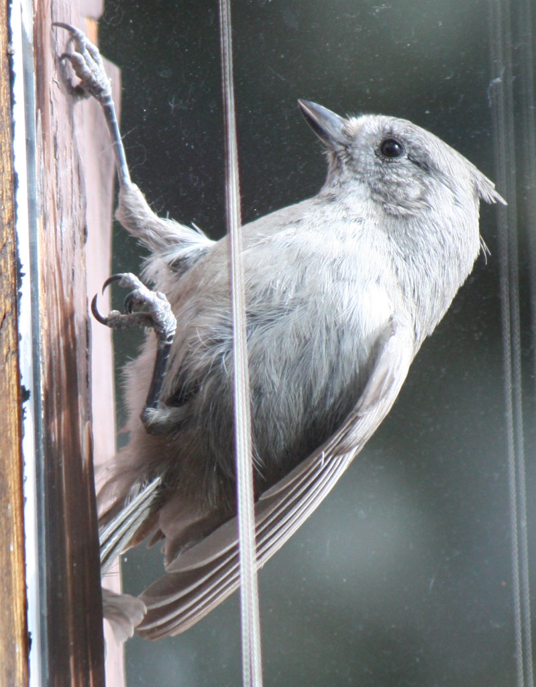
The camera sees the gray bird at a depth of 6.6 inches.
